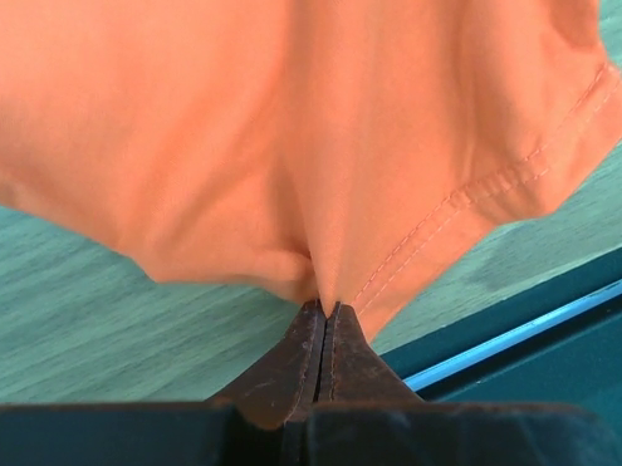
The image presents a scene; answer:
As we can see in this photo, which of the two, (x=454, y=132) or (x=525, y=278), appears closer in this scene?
(x=454, y=132)

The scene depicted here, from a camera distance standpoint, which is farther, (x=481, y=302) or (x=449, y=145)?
(x=481, y=302)

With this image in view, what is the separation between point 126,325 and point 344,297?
6.6 centimetres

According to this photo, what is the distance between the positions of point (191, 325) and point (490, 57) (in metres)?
0.119

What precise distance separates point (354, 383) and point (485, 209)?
0.093 m

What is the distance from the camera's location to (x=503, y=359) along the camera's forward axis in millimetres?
193

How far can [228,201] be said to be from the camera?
14.3cm

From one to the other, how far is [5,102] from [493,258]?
0.150 meters

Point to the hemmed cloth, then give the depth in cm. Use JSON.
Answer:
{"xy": [321, 138], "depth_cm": 13.6}

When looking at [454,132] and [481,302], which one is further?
[481,302]

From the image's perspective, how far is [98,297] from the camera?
14.6 cm

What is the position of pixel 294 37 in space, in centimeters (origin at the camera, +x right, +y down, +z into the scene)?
(-0.4, -5.1, 13.2)

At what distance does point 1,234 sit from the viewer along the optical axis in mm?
134

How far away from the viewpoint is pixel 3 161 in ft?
0.413

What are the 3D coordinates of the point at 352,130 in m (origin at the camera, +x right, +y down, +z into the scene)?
(0.012, -0.028, 0.137)

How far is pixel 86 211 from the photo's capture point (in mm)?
133

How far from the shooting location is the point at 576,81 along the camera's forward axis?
0.145 m

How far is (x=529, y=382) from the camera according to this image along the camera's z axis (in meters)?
0.198
